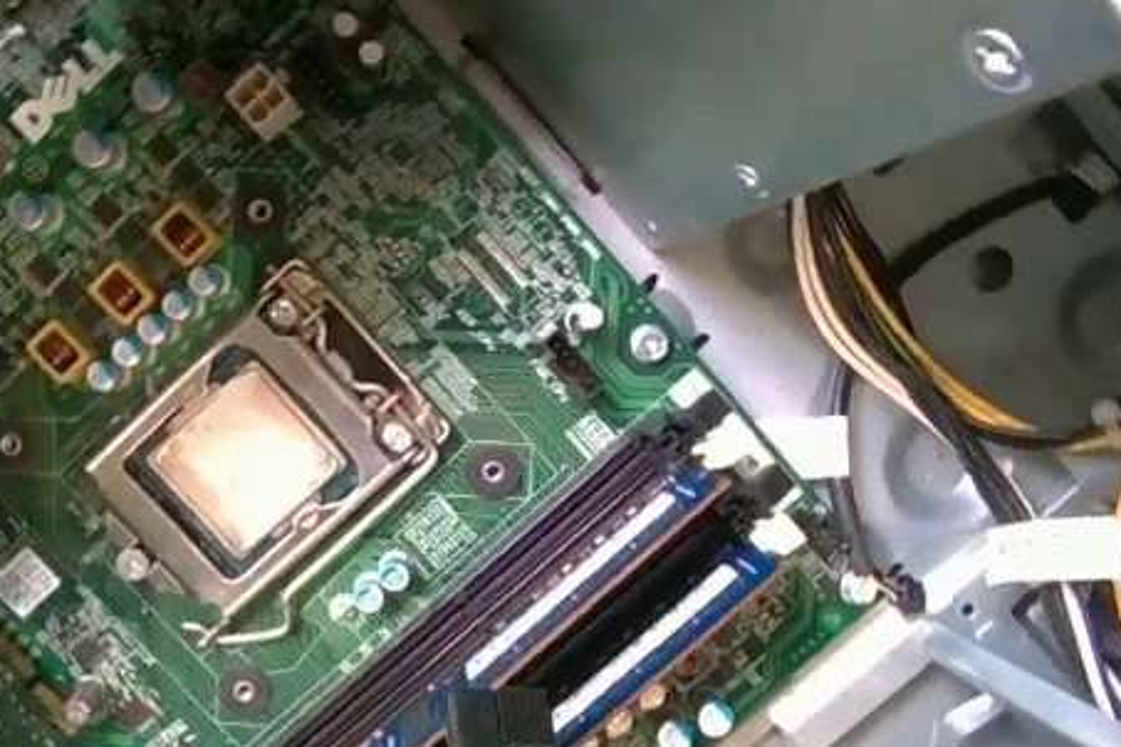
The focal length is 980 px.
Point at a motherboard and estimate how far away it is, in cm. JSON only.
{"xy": [228, 416], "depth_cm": 20.8}
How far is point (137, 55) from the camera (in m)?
0.204
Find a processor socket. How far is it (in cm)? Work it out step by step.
Location: (295, 431)
Endpoints: (158, 567), (379, 346)
Size in the image = √((379 - 158)² + (567 - 346)²) = 313 px
Actual size ≈ 6.8 cm
Depth = focal length · actual size / size in the image = 980 · 6.8 / 313 = 21.3 cm
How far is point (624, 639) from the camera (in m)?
0.196
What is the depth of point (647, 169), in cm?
17.9
